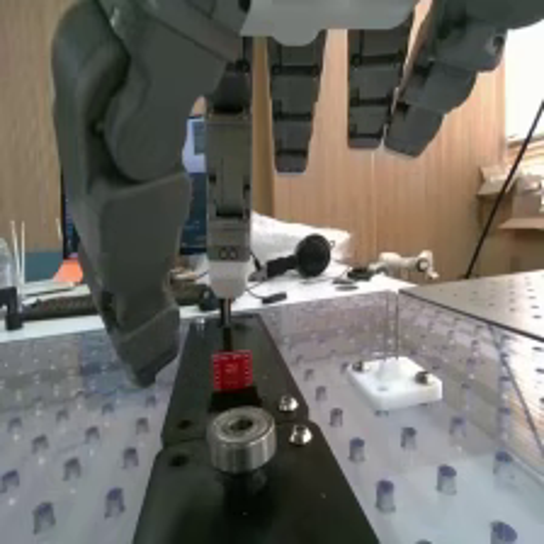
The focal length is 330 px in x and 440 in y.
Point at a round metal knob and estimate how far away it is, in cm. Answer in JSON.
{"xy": [241, 438], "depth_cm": 10.9}
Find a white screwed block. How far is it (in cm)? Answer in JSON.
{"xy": [394, 382], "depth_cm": 17.7}
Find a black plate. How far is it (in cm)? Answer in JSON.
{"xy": [285, 467], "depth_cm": 12.1}
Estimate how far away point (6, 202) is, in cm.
243.8
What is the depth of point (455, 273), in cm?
301.9
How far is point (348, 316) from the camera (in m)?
0.330
